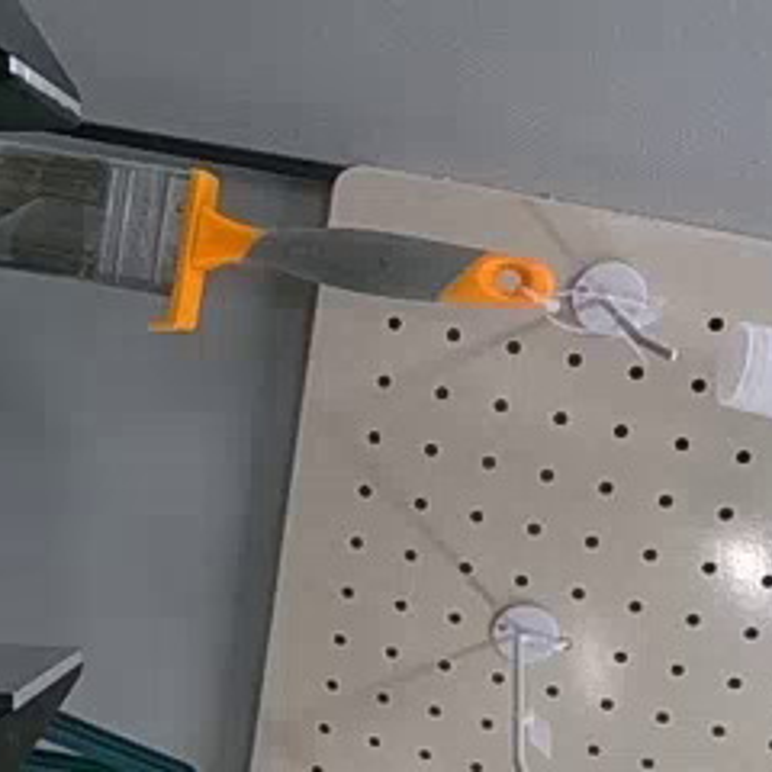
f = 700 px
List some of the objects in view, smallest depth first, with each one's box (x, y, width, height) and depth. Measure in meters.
1. orange gray paintbrush: [154, 170, 402, 161]; 0.268 m
2. white pegboard hook: [521, 261, 158, 102]; 0.306 m
3. white pegboard hook: [492, 605, 81, 167]; 0.356 m

